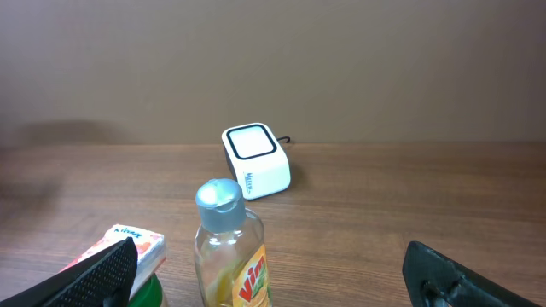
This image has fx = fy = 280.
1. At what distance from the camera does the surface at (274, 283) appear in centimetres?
30.5
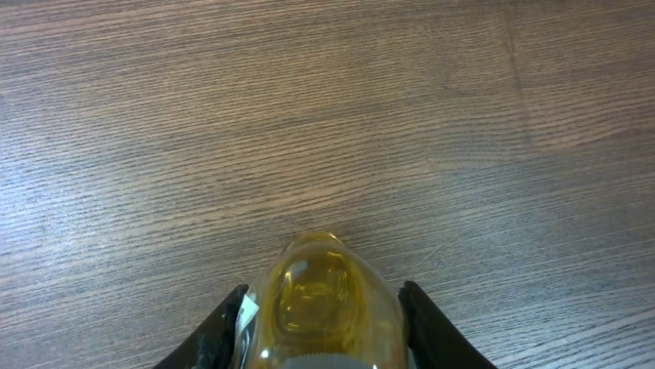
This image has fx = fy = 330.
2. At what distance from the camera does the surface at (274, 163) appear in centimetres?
20.1
